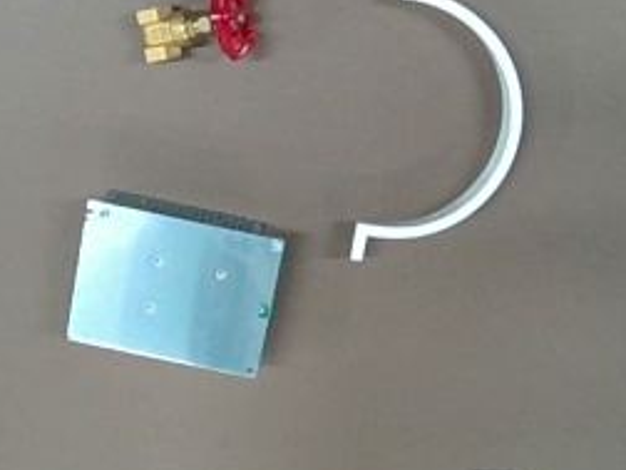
(1) What is the depth value of the silver box?
Solution: about 0.629 metres
(2) how wide is the silver box, more than 0.2 metres? Return a boolean.
Solution: false
